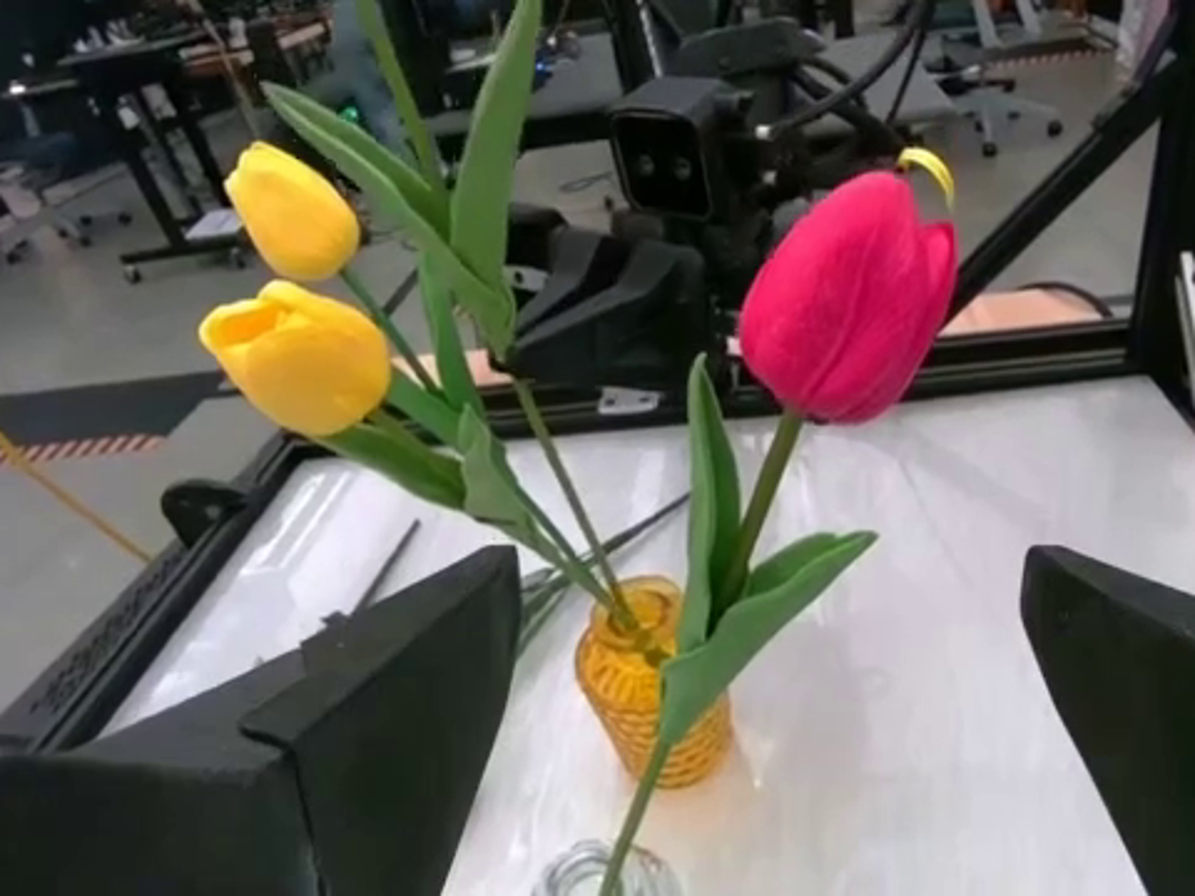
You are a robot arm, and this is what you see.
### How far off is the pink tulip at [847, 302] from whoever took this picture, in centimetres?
~14.4 centimetres

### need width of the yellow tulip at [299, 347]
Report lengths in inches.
~1.5 inches

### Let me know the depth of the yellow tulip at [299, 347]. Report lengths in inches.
~7.2 inches

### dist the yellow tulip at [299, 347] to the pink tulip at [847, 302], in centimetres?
~12.4 centimetres

